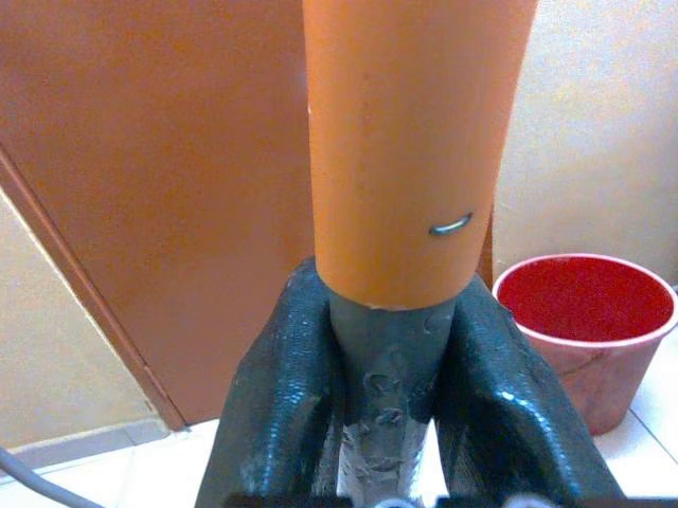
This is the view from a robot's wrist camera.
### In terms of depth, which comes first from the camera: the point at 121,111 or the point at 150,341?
the point at 121,111

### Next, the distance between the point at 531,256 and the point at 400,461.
94.0 cm

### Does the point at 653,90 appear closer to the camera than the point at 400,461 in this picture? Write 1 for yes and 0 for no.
0

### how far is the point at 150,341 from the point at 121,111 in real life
46.8 cm

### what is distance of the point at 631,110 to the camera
78.7 cm

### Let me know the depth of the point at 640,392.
88.6 cm

